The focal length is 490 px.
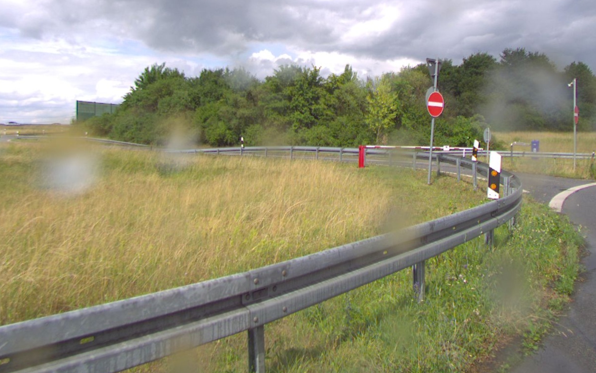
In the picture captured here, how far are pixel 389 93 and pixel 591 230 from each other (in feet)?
116

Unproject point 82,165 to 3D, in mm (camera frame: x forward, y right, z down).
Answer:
(25928, -11453, -1117)

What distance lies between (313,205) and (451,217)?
3.22 metres

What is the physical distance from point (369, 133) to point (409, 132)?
359 cm

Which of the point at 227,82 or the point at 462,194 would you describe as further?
the point at 227,82

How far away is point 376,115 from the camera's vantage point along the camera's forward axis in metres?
43.3

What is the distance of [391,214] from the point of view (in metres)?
9.72

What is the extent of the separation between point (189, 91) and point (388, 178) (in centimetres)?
4921

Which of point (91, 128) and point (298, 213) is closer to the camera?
point (298, 213)

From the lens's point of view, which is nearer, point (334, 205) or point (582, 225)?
point (582, 225)

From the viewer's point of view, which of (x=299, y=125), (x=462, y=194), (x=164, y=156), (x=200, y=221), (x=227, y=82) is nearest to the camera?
(x=200, y=221)

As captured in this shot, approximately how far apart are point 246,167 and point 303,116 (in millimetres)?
26044

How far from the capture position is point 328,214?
34.4 feet

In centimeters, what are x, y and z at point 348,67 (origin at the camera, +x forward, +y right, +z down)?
(5179, 543, -1228)

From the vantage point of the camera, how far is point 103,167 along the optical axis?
987 inches

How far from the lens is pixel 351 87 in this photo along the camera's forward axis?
4774 cm

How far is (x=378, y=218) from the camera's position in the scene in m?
9.25

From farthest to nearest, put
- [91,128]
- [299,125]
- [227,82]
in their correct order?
[91,128], [227,82], [299,125]

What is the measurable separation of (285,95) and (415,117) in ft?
44.4

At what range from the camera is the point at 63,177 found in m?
21.5

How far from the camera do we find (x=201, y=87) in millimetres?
62072

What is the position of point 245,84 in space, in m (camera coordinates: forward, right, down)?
(54.62, -5.88, -11.08)

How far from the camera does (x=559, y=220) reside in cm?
743
